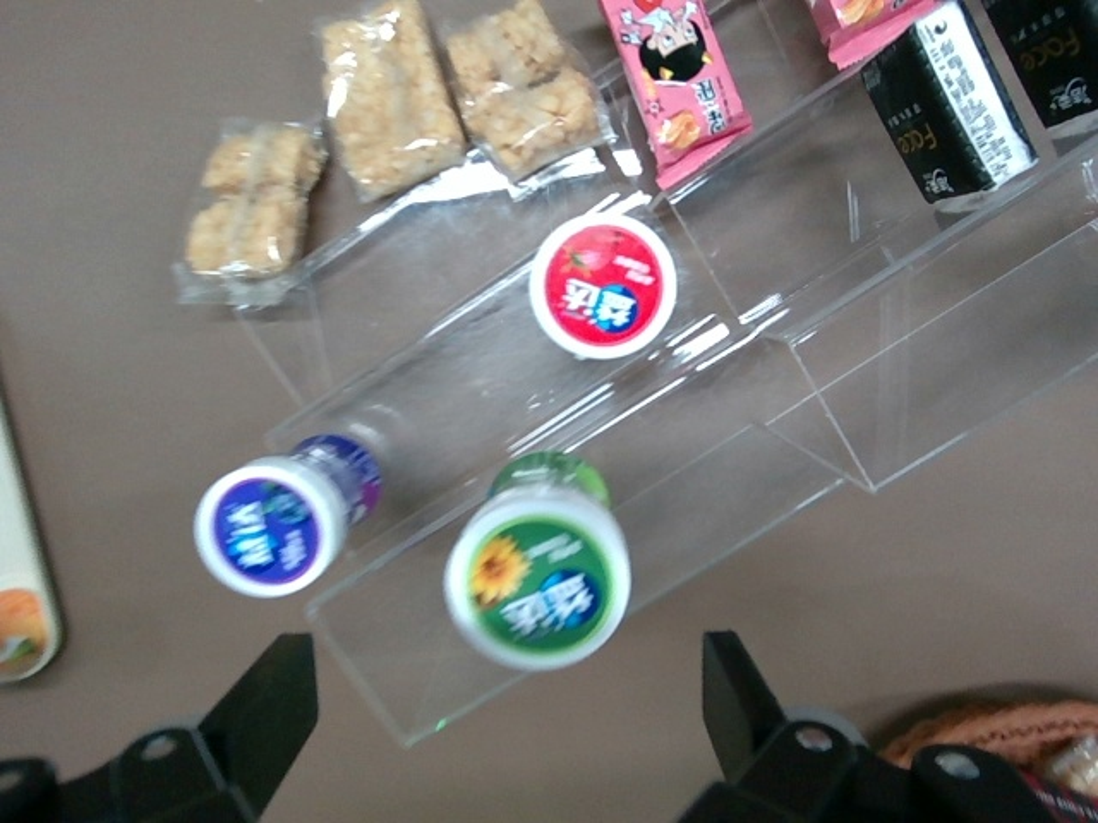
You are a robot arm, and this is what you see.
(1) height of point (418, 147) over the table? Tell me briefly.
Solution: Relative to the table, the height of point (418, 147) is 1.9 inches.
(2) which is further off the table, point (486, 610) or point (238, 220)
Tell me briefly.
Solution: Of point (486, 610) and point (238, 220), point (486, 610) is higher.
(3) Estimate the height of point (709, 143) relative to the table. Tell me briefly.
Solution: Measured up from the table, point (709, 143) is at 2.1 inches.
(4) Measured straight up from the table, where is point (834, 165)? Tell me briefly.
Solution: Relative to the table, the height of point (834, 165) is 0.0 inches.
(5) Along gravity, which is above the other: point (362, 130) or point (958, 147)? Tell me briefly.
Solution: The one that's higher is point (958, 147).
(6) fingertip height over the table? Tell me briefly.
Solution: The tool tip's height over the table is 10.8 inches.
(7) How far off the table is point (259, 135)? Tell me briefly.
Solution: Point (259, 135) is 0.9 inches above the table.
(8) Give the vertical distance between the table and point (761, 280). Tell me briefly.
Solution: Relative to the table, the height of point (761, 280) is 0.0 inches.
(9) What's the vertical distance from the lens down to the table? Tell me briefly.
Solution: The lens's height over the table is 16.6 inches.
